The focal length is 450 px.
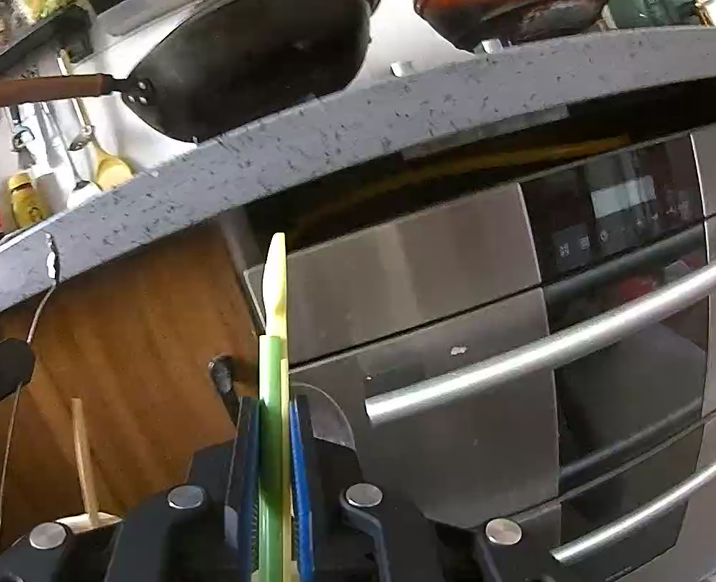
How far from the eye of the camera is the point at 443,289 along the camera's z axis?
29.6 cm

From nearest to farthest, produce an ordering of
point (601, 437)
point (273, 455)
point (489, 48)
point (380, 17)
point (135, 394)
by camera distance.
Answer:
point (273, 455), point (135, 394), point (601, 437), point (489, 48), point (380, 17)

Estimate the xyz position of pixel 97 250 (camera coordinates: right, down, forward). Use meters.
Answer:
(-0.162, -0.027, 0.243)

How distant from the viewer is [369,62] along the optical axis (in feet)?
2.518

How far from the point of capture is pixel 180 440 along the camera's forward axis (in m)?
0.310

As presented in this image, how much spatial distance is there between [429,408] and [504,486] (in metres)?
0.147

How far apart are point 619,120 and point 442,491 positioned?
0.377 meters

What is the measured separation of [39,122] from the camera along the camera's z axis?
69.2 cm

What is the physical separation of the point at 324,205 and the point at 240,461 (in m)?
0.277

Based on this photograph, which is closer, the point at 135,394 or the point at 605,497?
the point at 135,394

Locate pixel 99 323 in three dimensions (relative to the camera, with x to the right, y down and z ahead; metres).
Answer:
(-0.186, 0.023, 0.283)

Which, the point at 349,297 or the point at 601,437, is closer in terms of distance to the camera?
the point at 349,297

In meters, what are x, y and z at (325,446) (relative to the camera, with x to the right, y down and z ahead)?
(-0.007, 0.036, 0.099)

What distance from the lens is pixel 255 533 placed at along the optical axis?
0.246 feet

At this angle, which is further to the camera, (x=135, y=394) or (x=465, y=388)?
(x=135, y=394)

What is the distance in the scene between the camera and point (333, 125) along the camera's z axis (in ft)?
0.783

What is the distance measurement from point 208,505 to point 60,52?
0.946 meters

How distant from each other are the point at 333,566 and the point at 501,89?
25.8 centimetres

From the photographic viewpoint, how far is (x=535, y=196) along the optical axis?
0.287 m

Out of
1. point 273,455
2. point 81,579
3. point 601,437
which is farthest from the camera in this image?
point 601,437

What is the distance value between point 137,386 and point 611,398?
38.9 cm

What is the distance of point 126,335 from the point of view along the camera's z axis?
0.287 metres

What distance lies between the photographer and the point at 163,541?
60 mm
